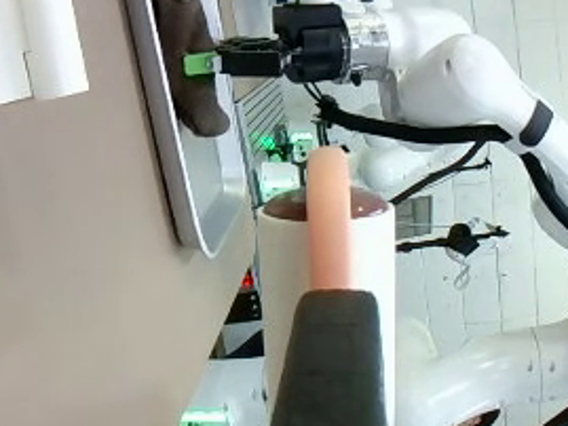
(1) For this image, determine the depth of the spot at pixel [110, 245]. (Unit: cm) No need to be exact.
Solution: 59 centimeters.
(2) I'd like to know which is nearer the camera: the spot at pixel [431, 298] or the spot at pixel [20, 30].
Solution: The spot at pixel [20, 30].
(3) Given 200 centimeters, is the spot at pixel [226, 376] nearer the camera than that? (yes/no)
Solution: Yes.
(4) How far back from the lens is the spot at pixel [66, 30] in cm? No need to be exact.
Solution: 33 centimeters.
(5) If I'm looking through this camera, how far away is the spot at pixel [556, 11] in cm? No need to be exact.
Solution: 354 centimeters.
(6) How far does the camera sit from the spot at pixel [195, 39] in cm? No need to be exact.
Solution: 81 centimeters.
